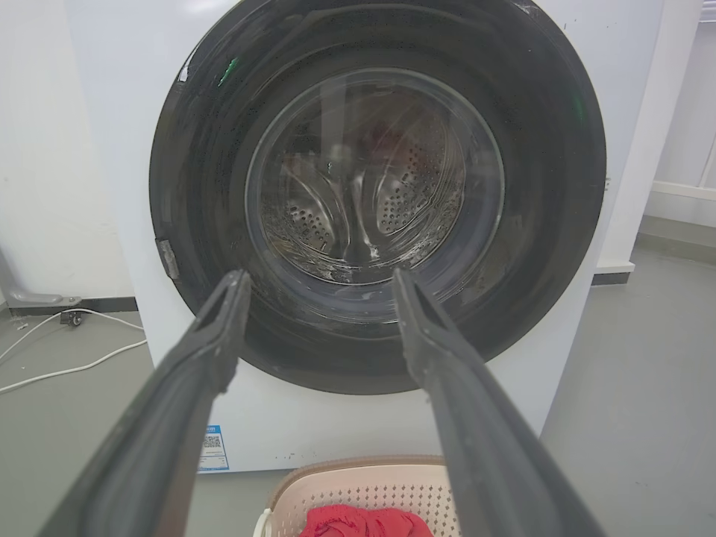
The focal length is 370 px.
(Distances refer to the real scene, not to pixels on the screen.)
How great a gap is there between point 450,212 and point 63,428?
0.886 m

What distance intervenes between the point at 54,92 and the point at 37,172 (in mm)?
225

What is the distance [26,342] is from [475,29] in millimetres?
1314

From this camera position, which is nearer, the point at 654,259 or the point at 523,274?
the point at 523,274

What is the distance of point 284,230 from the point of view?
0.475 meters

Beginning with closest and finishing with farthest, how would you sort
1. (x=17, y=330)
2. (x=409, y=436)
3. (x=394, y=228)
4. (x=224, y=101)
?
(x=224, y=101)
(x=394, y=228)
(x=409, y=436)
(x=17, y=330)

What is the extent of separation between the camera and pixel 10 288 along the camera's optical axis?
1003 millimetres

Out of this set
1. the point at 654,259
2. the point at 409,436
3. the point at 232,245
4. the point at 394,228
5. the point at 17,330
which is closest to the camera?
the point at 232,245

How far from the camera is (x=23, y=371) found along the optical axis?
2.825 ft

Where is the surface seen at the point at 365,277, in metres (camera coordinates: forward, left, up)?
(0.532, -0.009, -0.014)

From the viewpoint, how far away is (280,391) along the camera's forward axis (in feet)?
1.781

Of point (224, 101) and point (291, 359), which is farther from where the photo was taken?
point (291, 359)

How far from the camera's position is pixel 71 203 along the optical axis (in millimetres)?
934

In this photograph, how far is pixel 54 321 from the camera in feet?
3.465

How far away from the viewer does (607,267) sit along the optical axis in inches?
48.90

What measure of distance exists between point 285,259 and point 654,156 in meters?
1.206

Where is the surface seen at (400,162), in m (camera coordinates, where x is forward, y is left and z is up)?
(0.464, -0.052, 0.134)

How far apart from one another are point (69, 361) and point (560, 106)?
1.179m

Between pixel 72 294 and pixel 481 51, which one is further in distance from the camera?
pixel 72 294

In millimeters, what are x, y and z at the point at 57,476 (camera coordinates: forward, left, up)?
(625, 559, -390)

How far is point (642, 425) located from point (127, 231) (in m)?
0.990

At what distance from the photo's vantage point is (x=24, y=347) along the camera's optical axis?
943mm

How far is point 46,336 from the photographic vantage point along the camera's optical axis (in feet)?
3.255
